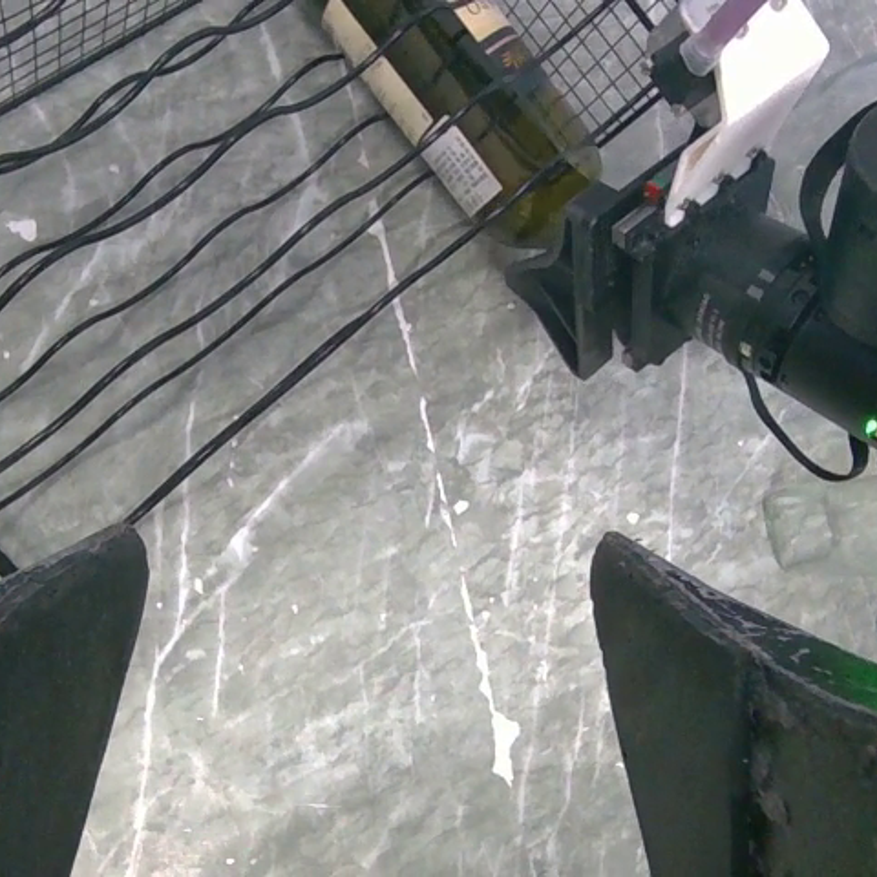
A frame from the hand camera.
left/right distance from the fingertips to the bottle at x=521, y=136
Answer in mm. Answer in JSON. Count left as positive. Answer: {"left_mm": -64}
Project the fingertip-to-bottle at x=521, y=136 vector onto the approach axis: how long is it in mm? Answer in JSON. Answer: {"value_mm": 282}
